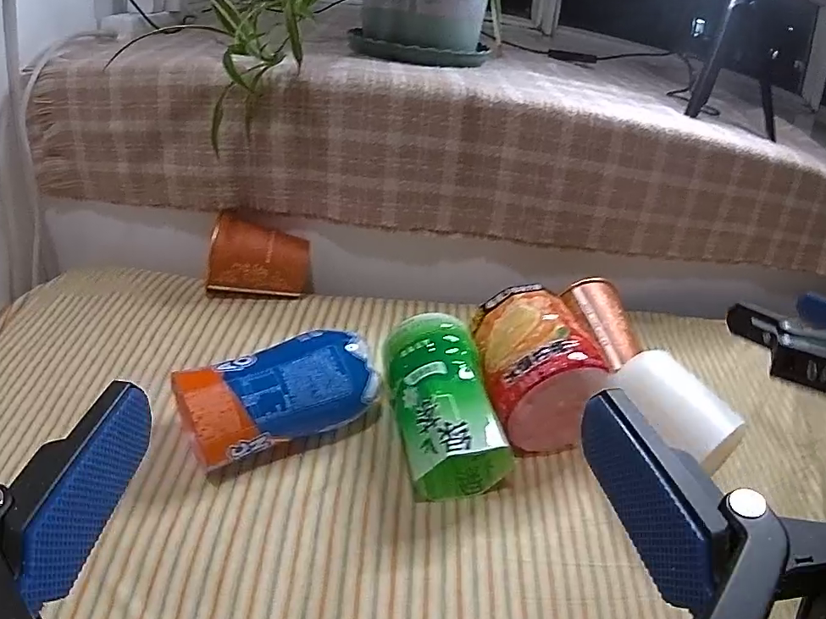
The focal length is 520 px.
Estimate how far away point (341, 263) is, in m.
0.476
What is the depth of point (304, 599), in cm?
22.6
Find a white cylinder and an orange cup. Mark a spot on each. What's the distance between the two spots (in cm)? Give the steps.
White cylinder: at (681, 408), depth ≈ 27.5 cm
Orange cup: at (253, 259), depth ≈ 42.8 cm
Gap across the image ≈ 30.7 cm
Depth gap = 42.8 - 27.5 = 15.3 cm
Straight-line distance = √(gap across the image² + depth gap²) = √(30.7² + 15.3²) = 34.3 cm
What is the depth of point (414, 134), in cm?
41.4
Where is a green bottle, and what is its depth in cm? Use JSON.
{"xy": [455, 442], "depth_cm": 26.6}
